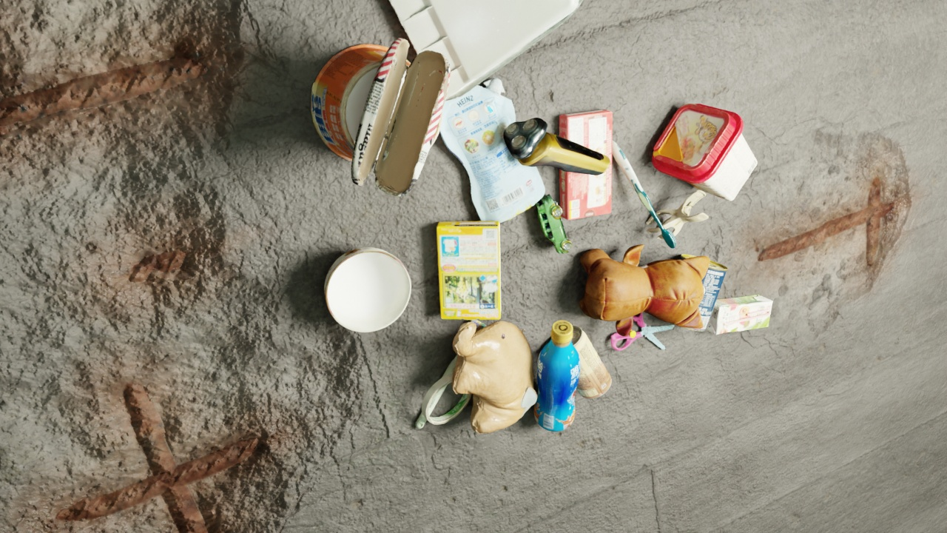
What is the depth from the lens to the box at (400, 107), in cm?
72.8
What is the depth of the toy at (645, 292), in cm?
105.0
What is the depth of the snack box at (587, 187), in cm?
99.2
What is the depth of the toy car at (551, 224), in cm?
99.3
